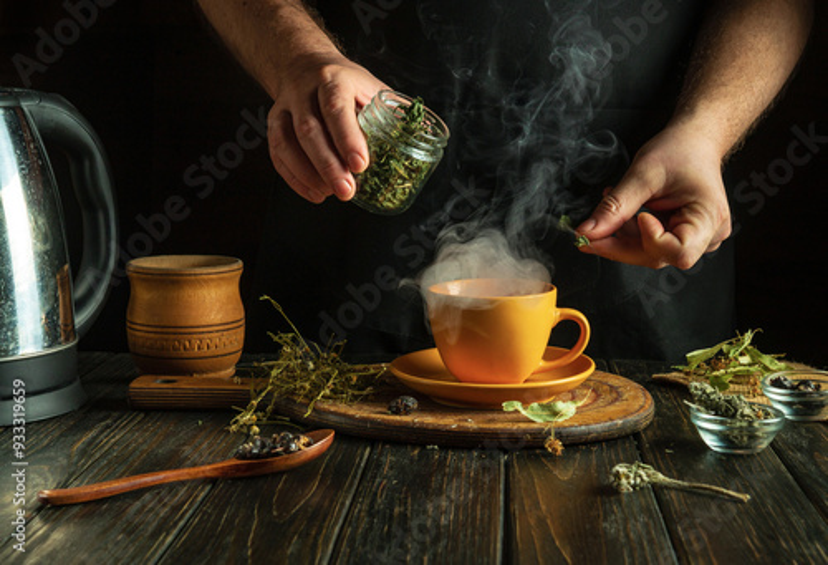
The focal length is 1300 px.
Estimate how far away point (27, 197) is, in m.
0.958
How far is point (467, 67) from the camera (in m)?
1.232
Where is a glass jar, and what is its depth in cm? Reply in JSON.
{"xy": [398, 151], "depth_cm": 93.8}
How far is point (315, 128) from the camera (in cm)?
98.9
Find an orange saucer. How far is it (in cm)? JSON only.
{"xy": [487, 395], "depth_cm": 93.7}
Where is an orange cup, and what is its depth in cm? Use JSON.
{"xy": [499, 328], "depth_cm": 94.6}
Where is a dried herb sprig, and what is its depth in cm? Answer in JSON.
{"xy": [303, 378], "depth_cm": 99.8}
